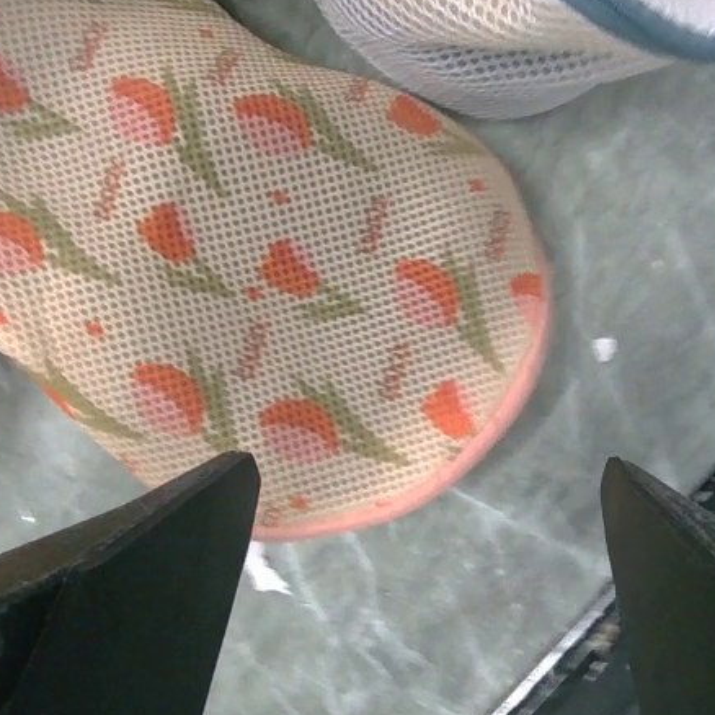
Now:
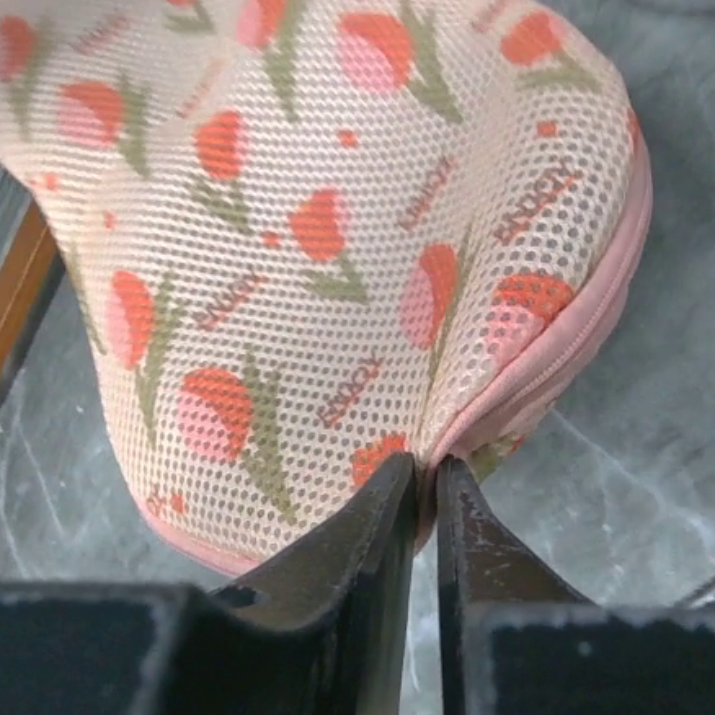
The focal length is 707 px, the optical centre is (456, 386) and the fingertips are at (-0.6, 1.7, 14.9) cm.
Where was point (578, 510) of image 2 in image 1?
[473, 562]
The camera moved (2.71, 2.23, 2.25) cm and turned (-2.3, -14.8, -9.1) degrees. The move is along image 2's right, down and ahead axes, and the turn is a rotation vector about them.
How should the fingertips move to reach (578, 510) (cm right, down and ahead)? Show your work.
Same point in image 1: (473, 562)
Lens distortion: small
Corrected for the turn = (473, 562) rotated by (2.3, 14.8, 9.1) degrees = (632, 553)
Parallax in x = 632 - 578 = 54 px
Pixels from centre = 632 - 456 = 176 px
Depth = (focal length * move right - pixels from centre * move ahead) / parallax = (707 * 2.71 - 176 * 2.25) / 54 = (1915.97 - 396) / 54 = 1519.97 / 54 = 28.1 cm
Right of the camera = (x - centre x) * depth / focal length = (578 - 456) * 28.1 / 707 = 4.8 cm
Down from the camera = (y - centre y) * depth / focal length = (510 - 386) * 28.1 / 707 = 4.9 cm
Offset = (right, down, depth) - fingertips = (4.8, 4.9, 28.1) - (-0.6, 1.7, 14.9) = (5.4, 3.2, 13.2) cm
Would closing now pinch that exact spot? no
